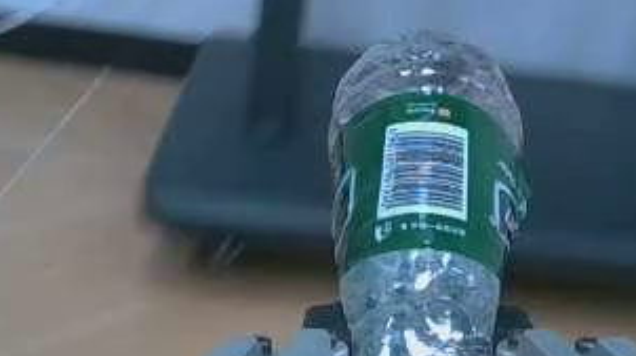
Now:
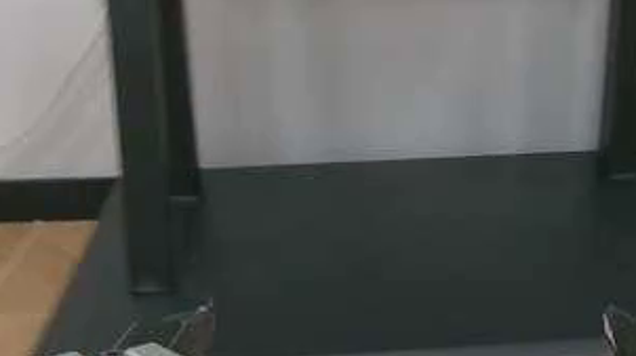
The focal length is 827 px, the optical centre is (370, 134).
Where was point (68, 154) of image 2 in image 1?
[148, 5]
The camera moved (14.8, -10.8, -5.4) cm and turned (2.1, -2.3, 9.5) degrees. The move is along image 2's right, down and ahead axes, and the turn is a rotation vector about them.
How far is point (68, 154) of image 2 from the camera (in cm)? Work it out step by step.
Same point in image 1: (148, 5)
Lens distortion: small
Without the rotation = (148, 5) rotated by (-2.1, 2.3, -9.5) degrees = (169, 72)
Shift in x = 169 − 68 = 101 px
Pixels from centre = 169 − 370 = -201 px
Depth = (focal length × move right − pixels from centre × move ahead) ÷ shift = (827 × 14.8 − (-201) × (-5.4)) ÷ 101 = (12239.6 − 1085.4) ÷ 101 = 11154.2 ÷ 101 = 110.4 cm
